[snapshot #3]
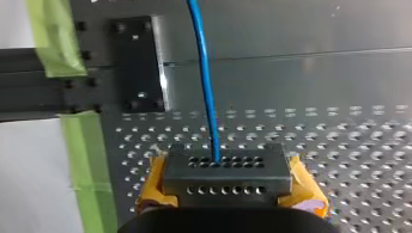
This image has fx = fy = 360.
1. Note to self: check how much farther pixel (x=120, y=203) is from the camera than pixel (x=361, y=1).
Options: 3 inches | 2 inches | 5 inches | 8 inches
5 inches
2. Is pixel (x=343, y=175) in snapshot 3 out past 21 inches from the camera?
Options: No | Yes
No
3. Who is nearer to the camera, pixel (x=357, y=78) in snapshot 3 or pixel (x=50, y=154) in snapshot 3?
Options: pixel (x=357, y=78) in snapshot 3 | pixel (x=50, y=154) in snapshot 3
pixel (x=357, y=78) in snapshot 3
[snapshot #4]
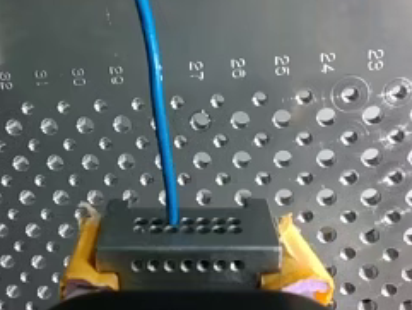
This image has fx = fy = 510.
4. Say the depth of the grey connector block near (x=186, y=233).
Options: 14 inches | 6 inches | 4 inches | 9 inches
4 inches
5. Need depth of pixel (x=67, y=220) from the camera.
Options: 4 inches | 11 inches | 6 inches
11 inches
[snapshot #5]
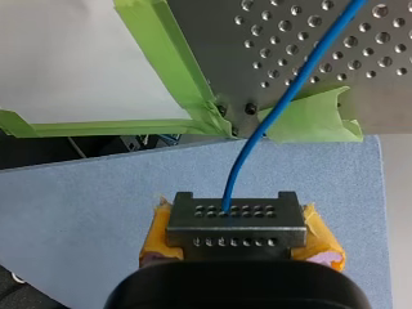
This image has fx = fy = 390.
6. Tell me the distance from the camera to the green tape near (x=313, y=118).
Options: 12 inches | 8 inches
12 inches
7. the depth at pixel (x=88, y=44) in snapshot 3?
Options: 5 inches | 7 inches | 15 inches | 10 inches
15 inches
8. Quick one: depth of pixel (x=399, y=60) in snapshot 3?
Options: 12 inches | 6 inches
12 inches
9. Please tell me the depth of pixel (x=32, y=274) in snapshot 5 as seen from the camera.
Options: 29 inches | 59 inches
29 inches
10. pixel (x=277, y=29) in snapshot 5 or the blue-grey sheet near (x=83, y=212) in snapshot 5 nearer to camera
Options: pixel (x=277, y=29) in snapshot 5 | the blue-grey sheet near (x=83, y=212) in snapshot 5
pixel (x=277, y=29) in snapshot 5
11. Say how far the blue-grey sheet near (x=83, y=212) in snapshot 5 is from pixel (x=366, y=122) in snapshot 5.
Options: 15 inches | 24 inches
15 inches
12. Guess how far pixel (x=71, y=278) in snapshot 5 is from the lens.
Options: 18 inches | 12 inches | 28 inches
28 inches
